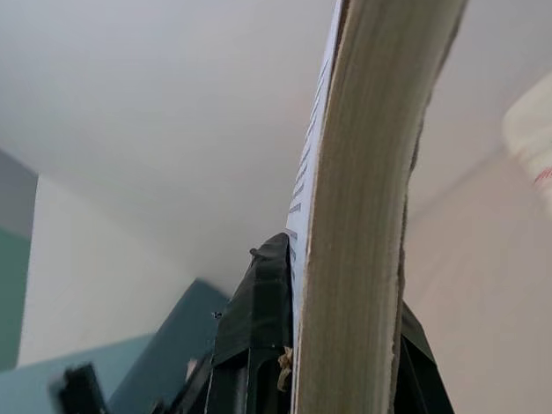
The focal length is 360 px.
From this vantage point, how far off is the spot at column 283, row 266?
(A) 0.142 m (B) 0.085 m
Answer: (B)
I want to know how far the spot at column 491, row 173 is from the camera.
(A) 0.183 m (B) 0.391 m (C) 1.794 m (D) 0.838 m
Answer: (D)
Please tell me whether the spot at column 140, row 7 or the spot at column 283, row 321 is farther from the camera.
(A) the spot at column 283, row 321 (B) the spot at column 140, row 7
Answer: (B)
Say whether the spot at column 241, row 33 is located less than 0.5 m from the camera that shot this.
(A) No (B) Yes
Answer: (A)
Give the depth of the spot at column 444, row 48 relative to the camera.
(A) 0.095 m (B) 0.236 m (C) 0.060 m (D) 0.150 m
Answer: (C)
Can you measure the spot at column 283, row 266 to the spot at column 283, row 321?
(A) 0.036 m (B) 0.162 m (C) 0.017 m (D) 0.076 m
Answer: (C)
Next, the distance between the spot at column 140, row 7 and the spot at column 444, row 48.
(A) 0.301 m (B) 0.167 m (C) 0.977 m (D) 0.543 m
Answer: (C)
